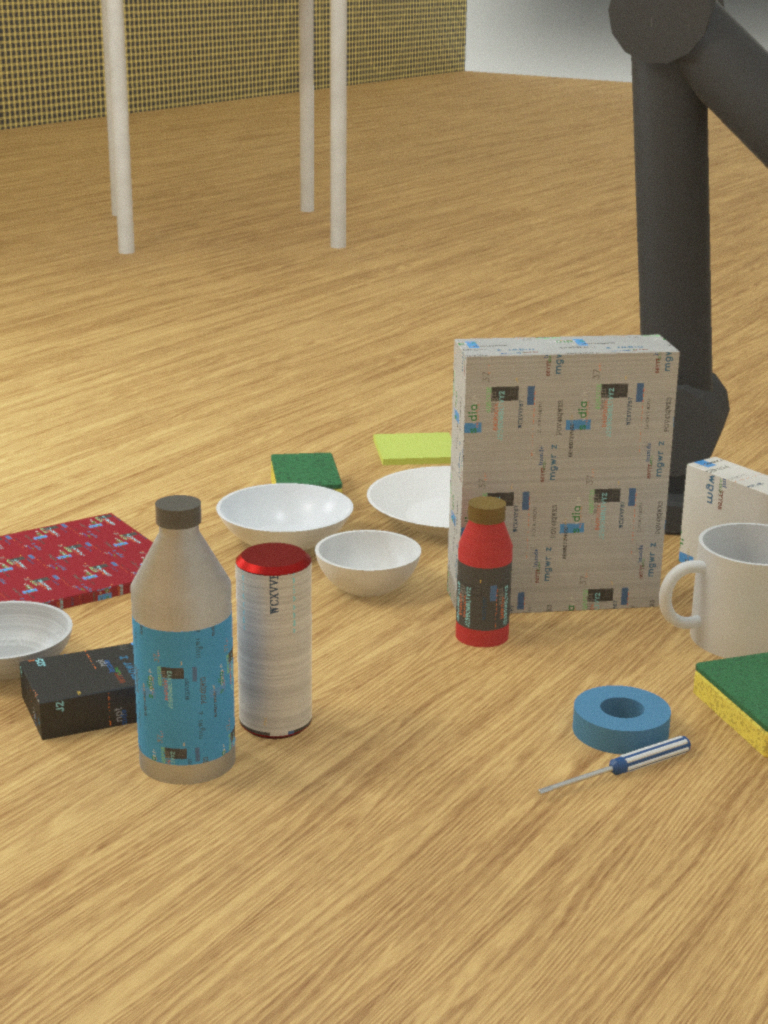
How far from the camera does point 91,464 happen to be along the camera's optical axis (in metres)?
1.651

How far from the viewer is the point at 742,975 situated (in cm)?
85.7

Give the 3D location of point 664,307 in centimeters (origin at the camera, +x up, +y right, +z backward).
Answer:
(19.0, 26.1, -142.7)

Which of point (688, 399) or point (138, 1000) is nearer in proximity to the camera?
point (138, 1000)

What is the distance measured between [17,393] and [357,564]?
0.700 metres

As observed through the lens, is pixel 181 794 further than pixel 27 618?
No

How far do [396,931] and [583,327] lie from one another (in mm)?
1477

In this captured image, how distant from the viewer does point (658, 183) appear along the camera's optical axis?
1.391 m

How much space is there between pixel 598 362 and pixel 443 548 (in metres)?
0.283

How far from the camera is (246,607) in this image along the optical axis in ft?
3.494

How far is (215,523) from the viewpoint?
1493 mm

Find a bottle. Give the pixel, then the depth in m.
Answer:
(484,575), 1.220 m

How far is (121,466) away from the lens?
1.646m

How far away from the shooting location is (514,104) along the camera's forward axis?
5.069 meters

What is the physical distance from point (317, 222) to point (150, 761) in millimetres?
2103

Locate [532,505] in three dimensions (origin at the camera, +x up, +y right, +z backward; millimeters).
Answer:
(5, 123, -1271)

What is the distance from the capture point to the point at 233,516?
57.40 inches

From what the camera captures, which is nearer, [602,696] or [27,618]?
[602,696]

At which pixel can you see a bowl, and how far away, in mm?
(368, 556), 1381 mm
